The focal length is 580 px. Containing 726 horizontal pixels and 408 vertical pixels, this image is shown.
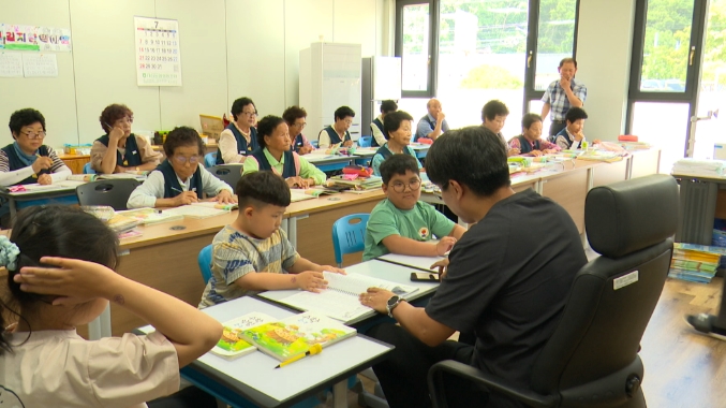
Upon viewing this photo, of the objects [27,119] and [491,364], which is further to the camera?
[27,119]

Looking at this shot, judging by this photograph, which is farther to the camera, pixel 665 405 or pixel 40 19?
pixel 40 19

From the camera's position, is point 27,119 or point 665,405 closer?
point 665,405

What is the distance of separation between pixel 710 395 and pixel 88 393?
2730 millimetres

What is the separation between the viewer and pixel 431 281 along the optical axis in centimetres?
220

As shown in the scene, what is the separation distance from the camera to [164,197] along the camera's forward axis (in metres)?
3.53

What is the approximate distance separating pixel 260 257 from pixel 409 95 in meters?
7.66

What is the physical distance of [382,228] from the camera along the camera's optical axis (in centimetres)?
264

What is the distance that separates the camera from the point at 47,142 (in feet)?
19.7

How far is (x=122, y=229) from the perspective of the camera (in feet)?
9.10

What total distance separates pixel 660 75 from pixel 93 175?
21.3ft

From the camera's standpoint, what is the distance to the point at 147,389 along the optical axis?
3.46 ft

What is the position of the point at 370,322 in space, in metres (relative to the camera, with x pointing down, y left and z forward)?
(0.39, -0.02, 1.91)

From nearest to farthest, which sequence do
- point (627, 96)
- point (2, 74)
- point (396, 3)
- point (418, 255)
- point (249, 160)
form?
point (418, 255), point (249, 160), point (2, 74), point (627, 96), point (396, 3)

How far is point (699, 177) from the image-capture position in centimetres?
448

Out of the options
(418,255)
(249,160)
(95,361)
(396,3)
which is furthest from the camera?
(396,3)

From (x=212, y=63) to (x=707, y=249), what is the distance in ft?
19.0

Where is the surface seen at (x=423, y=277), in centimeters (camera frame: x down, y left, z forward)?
(28, -23, 222)

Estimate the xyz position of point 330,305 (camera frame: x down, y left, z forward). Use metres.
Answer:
(0.33, 0.11, 1.91)

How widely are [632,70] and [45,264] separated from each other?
768 centimetres

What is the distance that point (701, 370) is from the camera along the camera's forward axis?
2951 millimetres

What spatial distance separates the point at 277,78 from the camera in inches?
320

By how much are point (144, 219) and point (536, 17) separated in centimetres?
663
